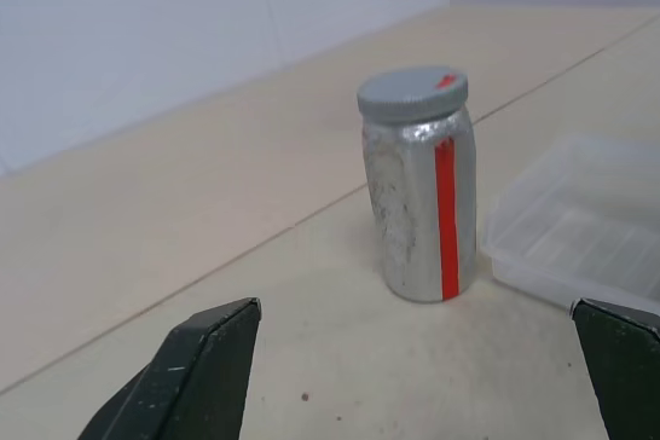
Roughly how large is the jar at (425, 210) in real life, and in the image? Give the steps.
Actual size ≈ 11.2 cm
Edges: (410, 68), (435, 301)
Apparent size = √((435 − 410)² + (301 − 68)²) = 234 px
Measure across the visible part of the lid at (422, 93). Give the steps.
Actual size ≈ 4.5 cm
Edges: (358, 101), (466, 89)
Apparent size = √((466 − 358)² + (101 − 89)²) = 109 px
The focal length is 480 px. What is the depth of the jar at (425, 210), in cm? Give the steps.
Depth = focal length × actual size ÷ apparent size = 480 × 11.2 ÷ 234 = 23.0 cm
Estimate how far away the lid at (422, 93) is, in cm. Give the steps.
Depth = focal length × actual size ÷ apparent size = 480 × 4.5 ÷ 109 = 19.8 cm
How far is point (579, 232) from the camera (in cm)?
27.0
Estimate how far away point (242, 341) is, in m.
0.092
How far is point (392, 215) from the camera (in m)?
0.225
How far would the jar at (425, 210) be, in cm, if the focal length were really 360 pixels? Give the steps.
Depth = focal length × actual size ÷ apparent size = 360 × 11.2 ÷ 234 = 17.2 cm
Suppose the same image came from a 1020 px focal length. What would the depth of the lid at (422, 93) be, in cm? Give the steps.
Depth = focal length × actual size ÷ apparent size = 1020 × 4.5 ÷ 109 = 42.1 cm
